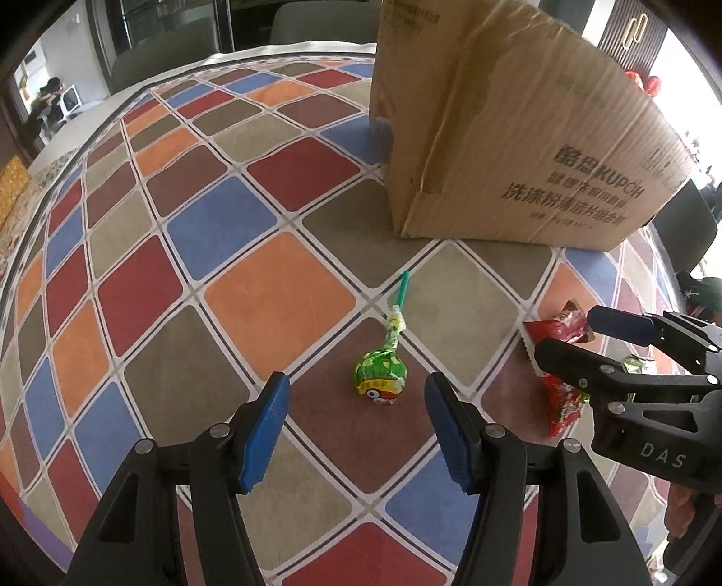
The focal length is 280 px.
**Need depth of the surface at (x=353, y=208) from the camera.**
~177 mm

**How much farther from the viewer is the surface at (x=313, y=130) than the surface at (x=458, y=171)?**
~102 mm

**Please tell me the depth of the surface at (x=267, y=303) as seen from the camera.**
~147 mm

